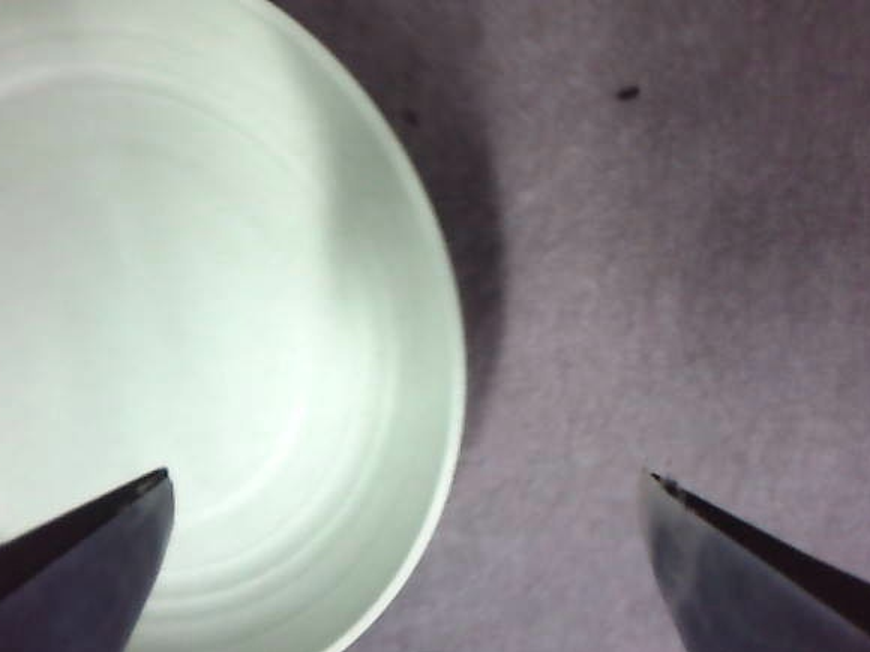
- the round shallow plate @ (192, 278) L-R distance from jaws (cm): left 6.4
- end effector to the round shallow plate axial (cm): 7.2
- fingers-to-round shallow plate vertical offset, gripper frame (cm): up 2.4
